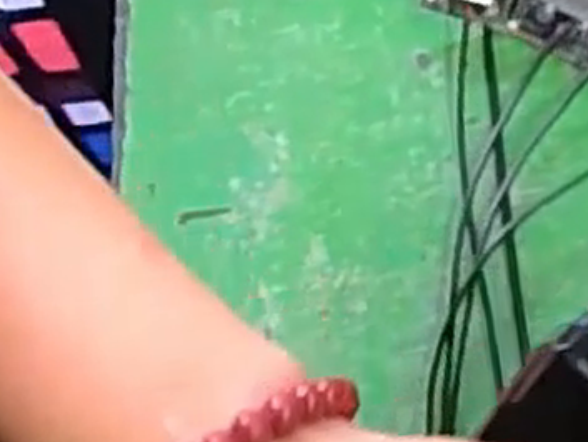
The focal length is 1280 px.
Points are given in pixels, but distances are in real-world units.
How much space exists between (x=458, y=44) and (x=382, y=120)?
3.3 cm

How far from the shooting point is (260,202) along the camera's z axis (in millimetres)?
361

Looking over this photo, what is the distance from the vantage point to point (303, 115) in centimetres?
36.8

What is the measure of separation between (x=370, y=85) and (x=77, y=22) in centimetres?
16.8

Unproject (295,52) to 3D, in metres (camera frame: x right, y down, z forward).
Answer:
(0.000, -0.049, 0.375)

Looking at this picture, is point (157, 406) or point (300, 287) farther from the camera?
point (300, 287)

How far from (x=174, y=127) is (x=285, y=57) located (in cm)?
3.8

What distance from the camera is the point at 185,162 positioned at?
1.199 ft

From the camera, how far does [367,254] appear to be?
1.162ft

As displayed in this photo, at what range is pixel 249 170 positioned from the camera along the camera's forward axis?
0.36 metres

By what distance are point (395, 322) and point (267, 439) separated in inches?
3.88

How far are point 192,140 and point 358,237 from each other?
2.19 inches

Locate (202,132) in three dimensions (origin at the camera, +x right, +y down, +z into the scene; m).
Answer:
(-0.026, -0.025, 0.368)

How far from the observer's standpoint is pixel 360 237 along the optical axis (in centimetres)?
35.5

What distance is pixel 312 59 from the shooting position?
1.225 ft

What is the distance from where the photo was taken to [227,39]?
37.8cm

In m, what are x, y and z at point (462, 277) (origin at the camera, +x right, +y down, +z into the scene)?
(0.045, 0.015, 0.344)

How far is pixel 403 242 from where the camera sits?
13.95 inches

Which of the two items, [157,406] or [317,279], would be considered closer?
[157,406]
